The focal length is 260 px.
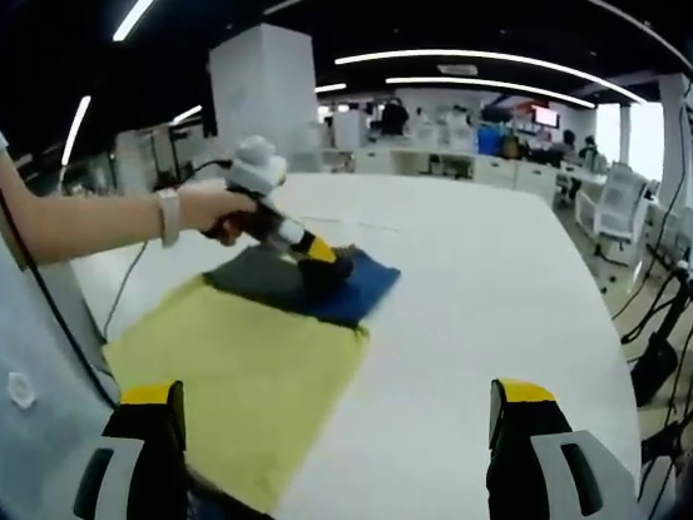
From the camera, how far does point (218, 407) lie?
227 mm

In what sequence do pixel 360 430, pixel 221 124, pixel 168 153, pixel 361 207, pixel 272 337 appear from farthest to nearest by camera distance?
pixel 168 153 → pixel 221 124 → pixel 361 207 → pixel 272 337 → pixel 360 430

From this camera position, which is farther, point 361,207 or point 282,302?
point 361,207

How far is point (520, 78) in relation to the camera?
395.0 cm

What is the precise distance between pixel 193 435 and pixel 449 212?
0.736 meters

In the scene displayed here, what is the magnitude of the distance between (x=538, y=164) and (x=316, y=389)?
8.041ft

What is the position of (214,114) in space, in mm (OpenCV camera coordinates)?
(-1794, -2037, 2960)

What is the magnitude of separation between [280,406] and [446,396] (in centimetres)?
16.9

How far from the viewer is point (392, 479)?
0.529 ft

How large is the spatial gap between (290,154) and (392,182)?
2397 millimetres

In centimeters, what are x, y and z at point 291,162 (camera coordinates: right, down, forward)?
(-67.3, -121.6, 309.3)

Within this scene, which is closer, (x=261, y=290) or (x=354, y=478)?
(x=354, y=478)

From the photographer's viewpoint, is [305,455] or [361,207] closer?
[305,455]

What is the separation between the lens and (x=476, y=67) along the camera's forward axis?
4336 millimetres

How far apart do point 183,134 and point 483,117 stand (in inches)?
273.63

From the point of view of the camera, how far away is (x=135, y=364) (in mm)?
269

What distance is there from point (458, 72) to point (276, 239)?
6543mm

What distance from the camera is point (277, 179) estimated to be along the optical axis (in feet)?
1.049

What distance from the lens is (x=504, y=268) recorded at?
1.398ft

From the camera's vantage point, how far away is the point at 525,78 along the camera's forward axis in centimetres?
387.9

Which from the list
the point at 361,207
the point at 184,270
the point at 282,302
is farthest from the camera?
the point at 361,207

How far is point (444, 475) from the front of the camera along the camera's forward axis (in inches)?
6.15

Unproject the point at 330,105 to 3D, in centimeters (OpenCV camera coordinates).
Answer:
(-35.3, -366.9, 556.2)
